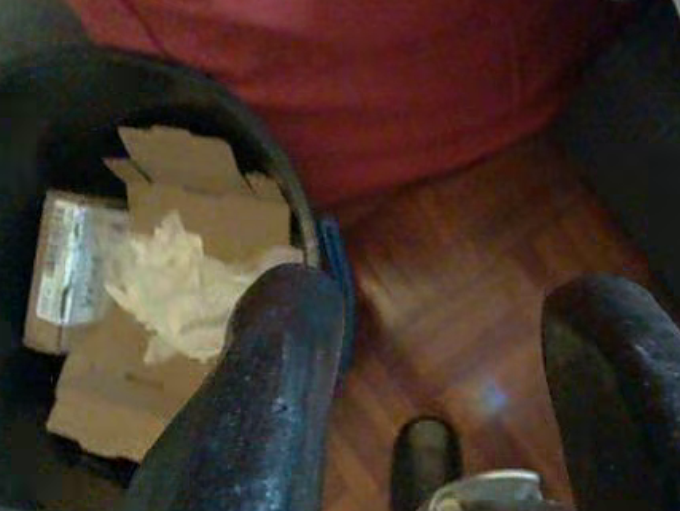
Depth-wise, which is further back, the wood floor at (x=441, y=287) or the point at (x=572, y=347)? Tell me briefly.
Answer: I think the wood floor at (x=441, y=287).
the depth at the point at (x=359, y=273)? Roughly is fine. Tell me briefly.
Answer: Roughly 66 cm.
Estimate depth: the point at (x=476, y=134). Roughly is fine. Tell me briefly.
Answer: About 57 cm from the camera.
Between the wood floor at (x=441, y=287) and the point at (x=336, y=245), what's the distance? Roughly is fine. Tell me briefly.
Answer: 28 cm
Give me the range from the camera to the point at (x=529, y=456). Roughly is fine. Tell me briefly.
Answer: 62 cm from the camera.
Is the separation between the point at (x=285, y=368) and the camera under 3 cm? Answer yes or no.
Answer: No.
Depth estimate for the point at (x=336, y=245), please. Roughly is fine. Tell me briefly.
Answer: That's 40 cm.
